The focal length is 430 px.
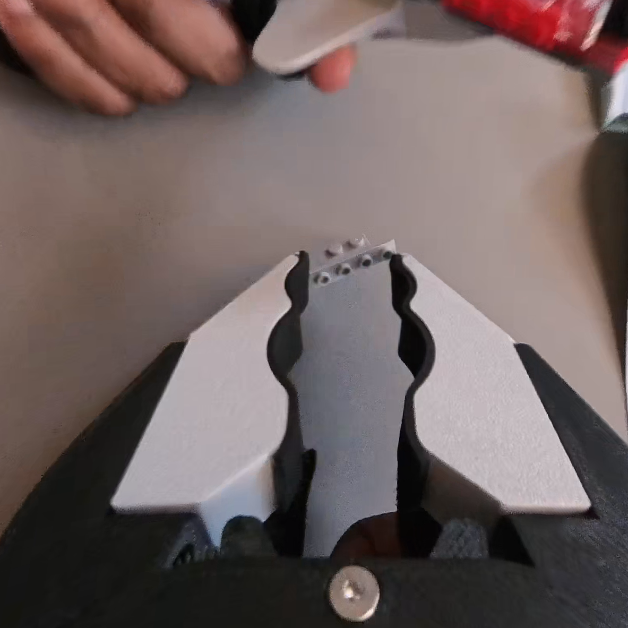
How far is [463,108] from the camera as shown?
0.190 m

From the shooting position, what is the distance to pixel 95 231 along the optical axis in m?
0.183

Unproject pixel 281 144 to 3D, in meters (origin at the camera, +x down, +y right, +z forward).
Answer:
(-0.076, -0.013, 0.190)

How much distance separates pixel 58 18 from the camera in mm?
133

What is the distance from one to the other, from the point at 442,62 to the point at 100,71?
0.147 m

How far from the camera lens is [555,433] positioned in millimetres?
72

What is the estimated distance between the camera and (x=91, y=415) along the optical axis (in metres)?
0.165

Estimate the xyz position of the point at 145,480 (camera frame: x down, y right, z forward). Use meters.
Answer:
(0.025, -0.025, 0.070)

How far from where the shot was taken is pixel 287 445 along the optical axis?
0.075 meters

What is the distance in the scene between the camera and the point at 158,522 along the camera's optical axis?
65 mm

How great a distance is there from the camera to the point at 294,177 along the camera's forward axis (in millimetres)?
185

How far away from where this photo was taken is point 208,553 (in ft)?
0.230

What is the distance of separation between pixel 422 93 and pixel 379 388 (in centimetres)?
13.8

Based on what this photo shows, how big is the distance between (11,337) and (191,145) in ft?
0.340

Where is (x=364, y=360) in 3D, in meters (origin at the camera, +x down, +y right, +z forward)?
(0.017, 0.021, 0.164)
